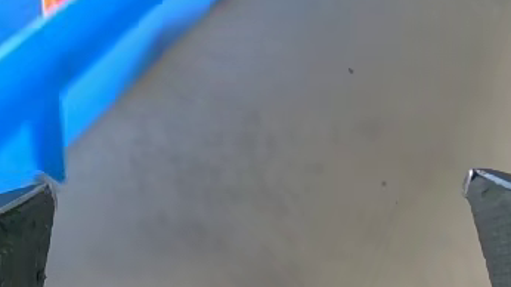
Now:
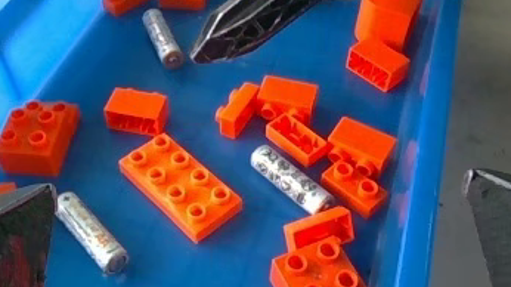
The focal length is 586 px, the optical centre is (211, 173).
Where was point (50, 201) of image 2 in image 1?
on the gripper
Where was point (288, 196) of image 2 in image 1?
out of view
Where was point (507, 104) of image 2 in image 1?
out of view
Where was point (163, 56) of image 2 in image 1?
out of view
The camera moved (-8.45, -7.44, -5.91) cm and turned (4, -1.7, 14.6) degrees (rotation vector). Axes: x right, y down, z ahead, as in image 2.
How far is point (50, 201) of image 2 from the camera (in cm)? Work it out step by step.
In image 1: it moves with the camera, so can't triangulate
Estimated depth ≈ 10.0 cm
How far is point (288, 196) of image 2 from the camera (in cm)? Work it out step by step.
In image 1: out of view, so can't triangulate
Estimated depth ≈ 28.4 cm
